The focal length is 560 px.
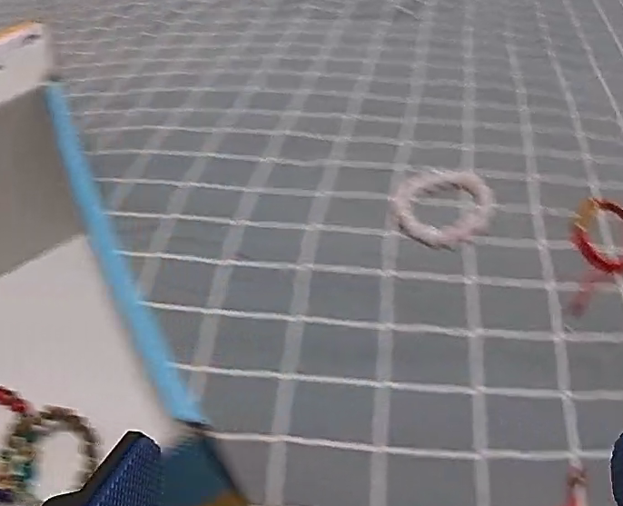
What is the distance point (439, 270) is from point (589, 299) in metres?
0.095

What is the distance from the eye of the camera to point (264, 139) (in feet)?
1.446

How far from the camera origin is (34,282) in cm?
33.7

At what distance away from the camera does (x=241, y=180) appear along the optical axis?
402 mm

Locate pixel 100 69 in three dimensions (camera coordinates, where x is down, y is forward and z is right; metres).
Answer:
(-0.205, 0.571, -0.240)

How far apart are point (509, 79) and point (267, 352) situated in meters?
0.379

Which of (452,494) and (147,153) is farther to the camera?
(147,153)

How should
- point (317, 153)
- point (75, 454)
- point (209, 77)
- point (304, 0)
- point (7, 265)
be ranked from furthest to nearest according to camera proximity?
point (304, 0)
point (209, 77)
point (317, 153)
point (7, 265)
point (75, 454)

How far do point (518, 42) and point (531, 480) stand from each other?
1.682 feet

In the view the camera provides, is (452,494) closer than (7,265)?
Yes

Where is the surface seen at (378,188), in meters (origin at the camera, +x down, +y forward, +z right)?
(-0.045, 0.388, 0.046)

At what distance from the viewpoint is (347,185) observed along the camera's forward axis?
1.284 ft

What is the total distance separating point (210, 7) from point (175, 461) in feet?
2.141

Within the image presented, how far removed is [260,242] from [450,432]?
0.551ft

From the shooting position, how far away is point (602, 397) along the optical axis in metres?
0.261

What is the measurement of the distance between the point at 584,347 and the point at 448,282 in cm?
8.9

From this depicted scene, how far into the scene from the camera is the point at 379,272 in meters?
0.329

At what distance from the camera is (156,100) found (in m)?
0.501

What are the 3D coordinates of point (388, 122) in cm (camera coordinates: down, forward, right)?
(-11.0, 45.5, 6.2)

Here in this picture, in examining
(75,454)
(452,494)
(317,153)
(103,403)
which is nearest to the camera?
(452,494)

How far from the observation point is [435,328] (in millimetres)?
301

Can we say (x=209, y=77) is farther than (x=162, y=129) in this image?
Yes

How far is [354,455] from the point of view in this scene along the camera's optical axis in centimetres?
25.4
